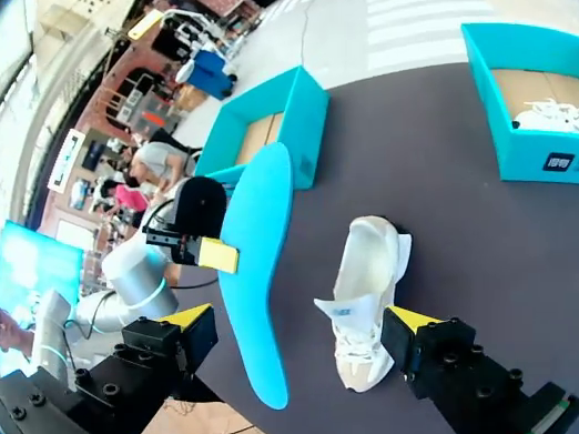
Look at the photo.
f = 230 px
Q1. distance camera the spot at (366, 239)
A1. Around 33 centimeters.

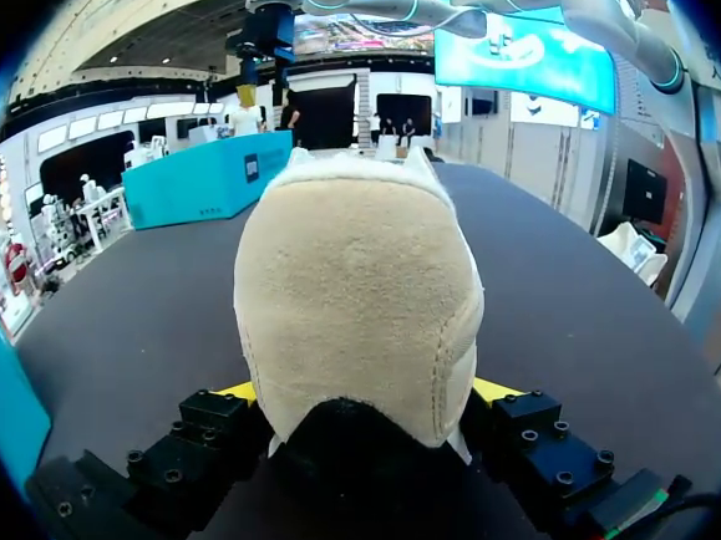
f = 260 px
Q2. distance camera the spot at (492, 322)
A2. Around 18 centimeters.

